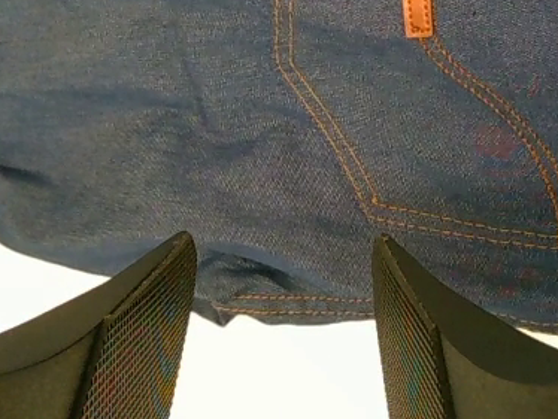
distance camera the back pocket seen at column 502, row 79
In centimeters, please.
18.6 centimeters
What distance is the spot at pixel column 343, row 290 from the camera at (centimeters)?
26.3 centimeters
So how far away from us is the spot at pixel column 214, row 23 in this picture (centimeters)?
24.4 centimeters
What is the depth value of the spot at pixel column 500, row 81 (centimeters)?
18.6 centimeters
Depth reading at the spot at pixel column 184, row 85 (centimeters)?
27.2 centimeters
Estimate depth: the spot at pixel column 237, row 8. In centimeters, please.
23.3 centimeters
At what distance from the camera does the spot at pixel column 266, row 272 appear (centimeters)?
28.0 centimeters
